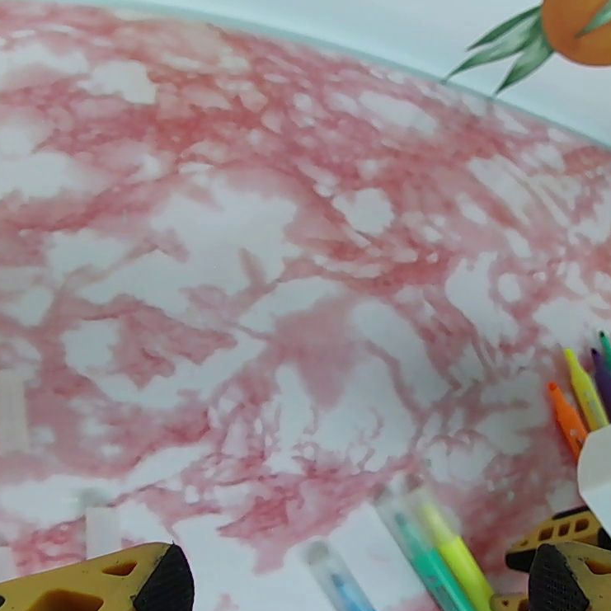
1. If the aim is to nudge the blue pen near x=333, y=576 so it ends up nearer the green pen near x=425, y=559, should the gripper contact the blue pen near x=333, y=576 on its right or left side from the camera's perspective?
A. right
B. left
B
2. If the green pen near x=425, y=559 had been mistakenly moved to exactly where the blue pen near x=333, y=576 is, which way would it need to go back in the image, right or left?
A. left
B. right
B
